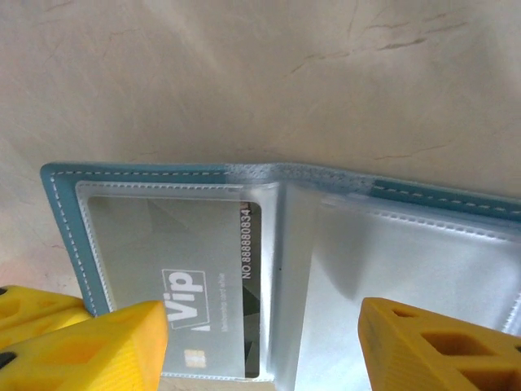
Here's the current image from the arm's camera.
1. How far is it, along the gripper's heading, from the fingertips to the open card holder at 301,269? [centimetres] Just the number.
1.3
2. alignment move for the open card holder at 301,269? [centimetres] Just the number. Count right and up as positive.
(1.3, 0.7)
